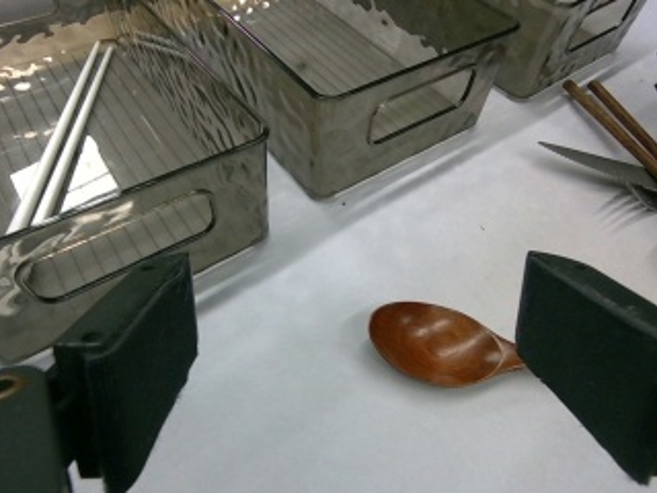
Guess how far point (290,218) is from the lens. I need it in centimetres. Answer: Approximately 27.0 centimetres.
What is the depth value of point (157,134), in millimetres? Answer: It's about 304 millimetres away.
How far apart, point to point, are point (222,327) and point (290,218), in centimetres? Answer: 7.9 centimetres
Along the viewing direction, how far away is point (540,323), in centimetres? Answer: 9.1 centimetres, roughly.
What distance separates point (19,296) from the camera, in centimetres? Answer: The depth is 17.8 centimetres.
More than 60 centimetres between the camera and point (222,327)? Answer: No
